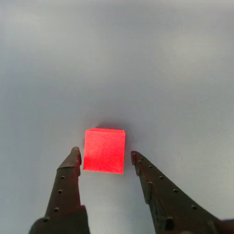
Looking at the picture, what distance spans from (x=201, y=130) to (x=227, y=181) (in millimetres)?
76

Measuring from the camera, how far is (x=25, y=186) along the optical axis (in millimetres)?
149

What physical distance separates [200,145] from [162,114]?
0.209 feet

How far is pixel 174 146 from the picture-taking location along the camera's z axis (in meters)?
0.160

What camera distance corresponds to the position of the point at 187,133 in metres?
0.161

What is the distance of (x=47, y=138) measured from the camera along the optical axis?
150 millimetres

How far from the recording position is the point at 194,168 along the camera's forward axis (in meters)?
0.162

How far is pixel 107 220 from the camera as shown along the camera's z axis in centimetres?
15.5

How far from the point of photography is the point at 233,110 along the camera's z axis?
16.3 centimetres

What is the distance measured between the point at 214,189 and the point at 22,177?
0.825ft

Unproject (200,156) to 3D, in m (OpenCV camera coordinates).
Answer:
(0.108, 0.052, 0.162)

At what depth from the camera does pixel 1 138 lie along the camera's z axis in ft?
0.481

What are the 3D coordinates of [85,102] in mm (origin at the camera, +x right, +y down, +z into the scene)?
(-41, -18, 152)

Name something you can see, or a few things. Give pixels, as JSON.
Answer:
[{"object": "red cube", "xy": [104, 151]}]

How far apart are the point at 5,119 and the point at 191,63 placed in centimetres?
25.1
